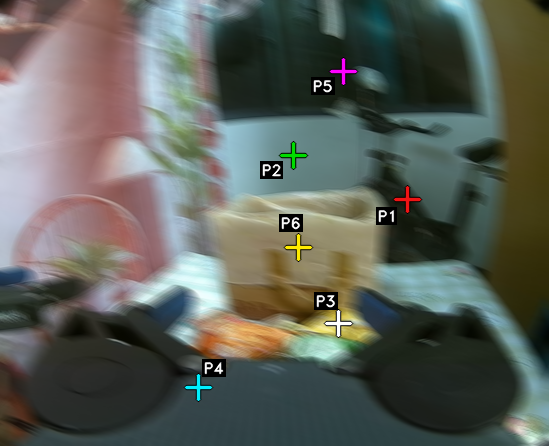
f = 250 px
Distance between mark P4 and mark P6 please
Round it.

37 centimetres or so.

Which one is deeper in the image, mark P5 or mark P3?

It would be mark P5.

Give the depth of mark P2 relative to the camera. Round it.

153 centimetres.

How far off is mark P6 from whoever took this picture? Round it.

41 centimetres from the camera.

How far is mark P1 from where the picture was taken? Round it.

The camera is 128 centimetres from mark P1.

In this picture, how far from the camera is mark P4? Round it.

5 centimetres, roughly.

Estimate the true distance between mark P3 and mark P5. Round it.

196 centimetres

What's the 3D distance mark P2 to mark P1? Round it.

It's about 73 centimetres.

